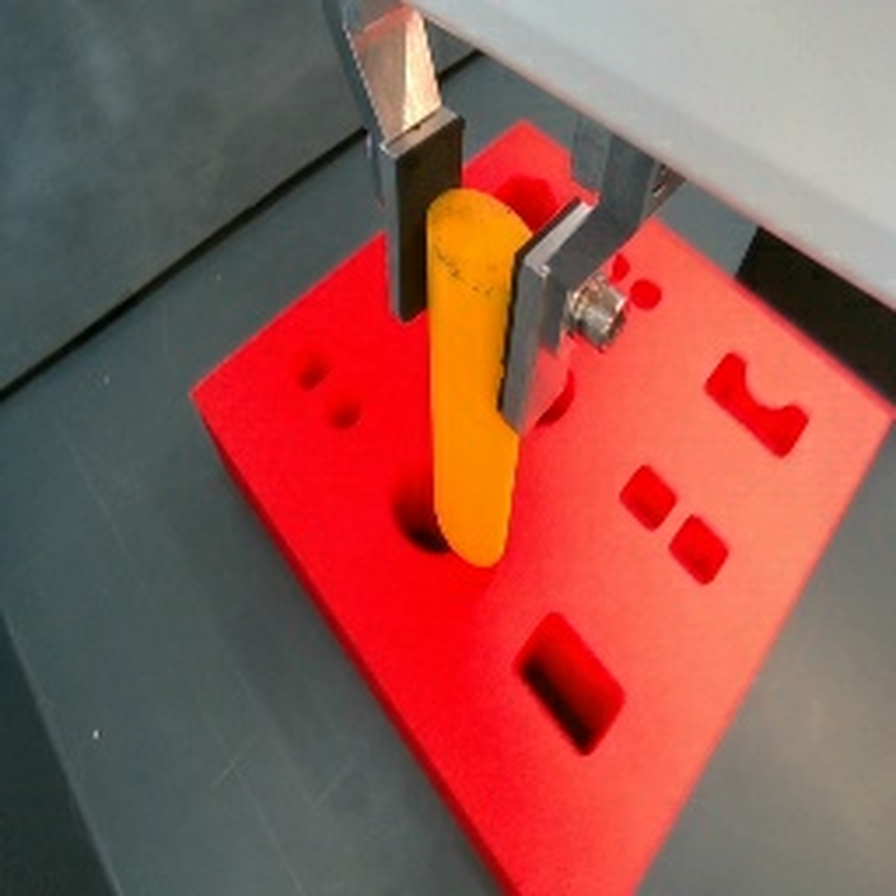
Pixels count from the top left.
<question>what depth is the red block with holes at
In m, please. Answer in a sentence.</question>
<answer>The depth of the red block with holes is 0.238 metres.</answer>
